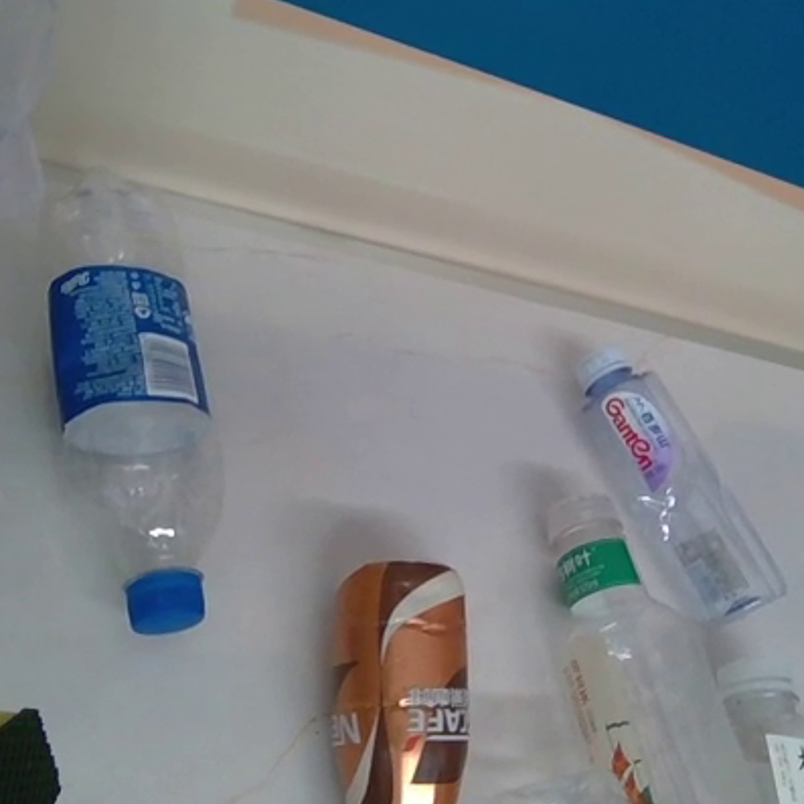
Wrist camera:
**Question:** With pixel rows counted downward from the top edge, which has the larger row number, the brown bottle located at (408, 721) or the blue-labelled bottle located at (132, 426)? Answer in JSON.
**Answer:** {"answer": "the brown bottle"}

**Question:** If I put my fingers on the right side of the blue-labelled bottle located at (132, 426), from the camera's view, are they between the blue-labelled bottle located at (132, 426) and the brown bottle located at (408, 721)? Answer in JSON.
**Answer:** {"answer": "yes"}

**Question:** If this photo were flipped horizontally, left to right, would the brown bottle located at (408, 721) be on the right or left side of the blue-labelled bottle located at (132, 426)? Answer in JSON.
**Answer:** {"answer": "left"}

